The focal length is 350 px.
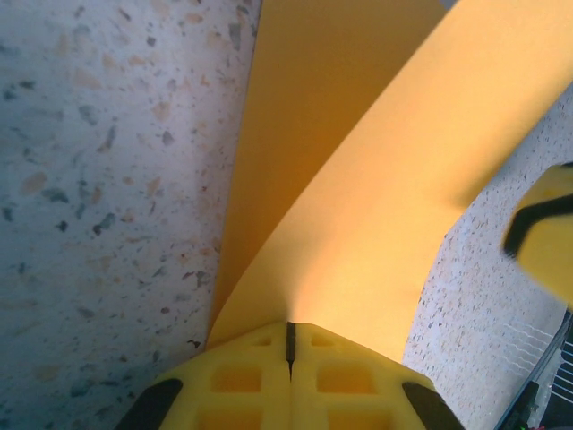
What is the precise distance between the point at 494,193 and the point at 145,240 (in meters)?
0.176

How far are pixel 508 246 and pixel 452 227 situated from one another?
0.051m

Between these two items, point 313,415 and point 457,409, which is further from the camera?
point 457,409

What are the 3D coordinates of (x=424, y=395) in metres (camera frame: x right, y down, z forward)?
(0.023, 0.030, 0.058)

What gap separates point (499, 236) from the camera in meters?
0.201

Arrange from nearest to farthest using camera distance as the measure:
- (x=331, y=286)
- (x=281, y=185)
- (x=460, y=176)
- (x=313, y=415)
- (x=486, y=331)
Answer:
(x=313, y=415) → (x=281, y=185) → (x=331, y=286) → (x=460, y=176) → (x=486, y=331)

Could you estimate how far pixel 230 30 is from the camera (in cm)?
6.2

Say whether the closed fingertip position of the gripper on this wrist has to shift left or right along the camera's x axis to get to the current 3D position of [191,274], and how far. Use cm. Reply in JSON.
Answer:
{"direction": "left", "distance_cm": 2.0}

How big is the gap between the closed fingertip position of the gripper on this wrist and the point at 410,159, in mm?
68

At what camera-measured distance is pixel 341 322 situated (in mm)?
113

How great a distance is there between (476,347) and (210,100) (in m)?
0.247

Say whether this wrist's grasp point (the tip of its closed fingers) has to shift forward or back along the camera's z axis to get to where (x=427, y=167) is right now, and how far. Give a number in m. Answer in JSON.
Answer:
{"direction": "forward", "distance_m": 0.029}

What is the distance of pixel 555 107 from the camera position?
0.685 feet

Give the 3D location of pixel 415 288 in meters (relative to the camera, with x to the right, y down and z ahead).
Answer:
(0.053, 0.031, 0.144)

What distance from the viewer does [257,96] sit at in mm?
68

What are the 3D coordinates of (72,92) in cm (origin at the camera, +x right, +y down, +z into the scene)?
(-3.0, -1.7, 4.9)

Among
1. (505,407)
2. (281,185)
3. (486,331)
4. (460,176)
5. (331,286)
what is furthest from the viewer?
(505,407)

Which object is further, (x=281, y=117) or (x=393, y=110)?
(x=393, y=110)

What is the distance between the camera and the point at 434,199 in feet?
0.437

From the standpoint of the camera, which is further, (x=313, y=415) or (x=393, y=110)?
(x=393, y=110)

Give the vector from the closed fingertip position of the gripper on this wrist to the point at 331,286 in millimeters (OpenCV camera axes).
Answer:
(12, -13, 9)

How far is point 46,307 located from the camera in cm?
5.4

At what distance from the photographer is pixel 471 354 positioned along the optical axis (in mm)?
229

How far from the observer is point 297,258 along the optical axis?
8.8cm

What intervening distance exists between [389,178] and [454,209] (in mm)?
58

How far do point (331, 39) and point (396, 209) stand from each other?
0.060 m

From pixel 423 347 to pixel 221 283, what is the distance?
0.432 ft
